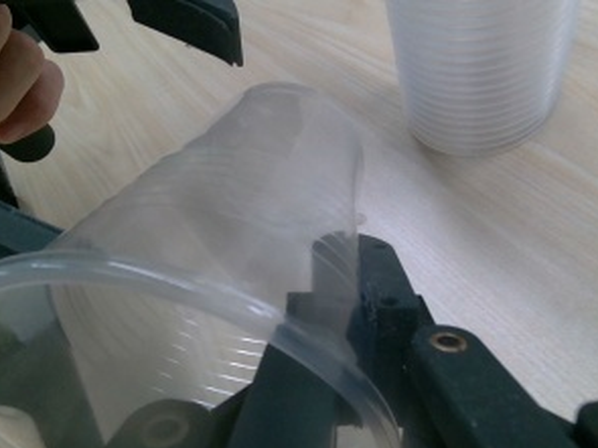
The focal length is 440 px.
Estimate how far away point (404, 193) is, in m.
0.205
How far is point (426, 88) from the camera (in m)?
0.184
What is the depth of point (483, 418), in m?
0.054
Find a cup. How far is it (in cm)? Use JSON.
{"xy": [481, 49], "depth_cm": 15.7}
